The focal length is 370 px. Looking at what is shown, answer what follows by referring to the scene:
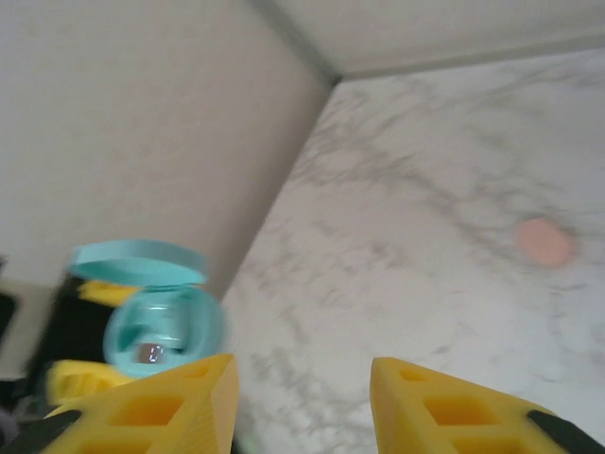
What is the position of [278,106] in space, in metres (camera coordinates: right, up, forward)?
(-0.055, 0.278, 0.838)

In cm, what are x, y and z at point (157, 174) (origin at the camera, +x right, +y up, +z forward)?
(-27.4, 10.4, 70.1)

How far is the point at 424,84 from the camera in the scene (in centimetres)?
65.4

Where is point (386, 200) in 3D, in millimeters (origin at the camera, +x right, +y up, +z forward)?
(133, 46, 596)

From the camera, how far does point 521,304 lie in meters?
0.402

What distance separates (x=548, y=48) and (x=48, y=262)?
0.838m

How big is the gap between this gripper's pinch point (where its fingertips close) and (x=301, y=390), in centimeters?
49.7

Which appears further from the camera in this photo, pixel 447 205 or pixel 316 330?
pixel 316 330

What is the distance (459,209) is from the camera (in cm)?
50.2

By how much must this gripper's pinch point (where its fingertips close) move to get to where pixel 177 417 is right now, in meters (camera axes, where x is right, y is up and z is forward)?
(-0.021, 0.004, -0.031)

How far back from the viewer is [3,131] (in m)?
0.545

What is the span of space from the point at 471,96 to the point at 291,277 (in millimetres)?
414

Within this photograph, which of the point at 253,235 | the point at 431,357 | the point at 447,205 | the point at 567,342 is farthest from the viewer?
the point at 253,235

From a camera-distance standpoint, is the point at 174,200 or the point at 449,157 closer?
the point at 449,157

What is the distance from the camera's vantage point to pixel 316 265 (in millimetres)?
639

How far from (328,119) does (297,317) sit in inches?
17.09

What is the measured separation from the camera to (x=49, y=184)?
595 mm

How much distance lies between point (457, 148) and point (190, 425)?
567 mm

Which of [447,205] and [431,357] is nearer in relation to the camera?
[431,357]

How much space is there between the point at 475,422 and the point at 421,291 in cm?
44.0

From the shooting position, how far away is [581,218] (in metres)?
0.398

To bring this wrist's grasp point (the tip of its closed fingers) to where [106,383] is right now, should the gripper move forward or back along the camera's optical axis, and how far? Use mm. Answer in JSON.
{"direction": "forward", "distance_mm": 75}

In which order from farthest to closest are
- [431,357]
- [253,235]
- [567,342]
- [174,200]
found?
[253,235] > [174,200] > [431,357] > [567,342]

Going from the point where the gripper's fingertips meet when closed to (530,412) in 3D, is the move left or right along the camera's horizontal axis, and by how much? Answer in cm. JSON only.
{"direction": "right", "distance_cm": 3.9}

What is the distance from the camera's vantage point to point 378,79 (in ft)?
2.462

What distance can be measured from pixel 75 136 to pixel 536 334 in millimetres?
701

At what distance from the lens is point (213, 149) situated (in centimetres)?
76.2
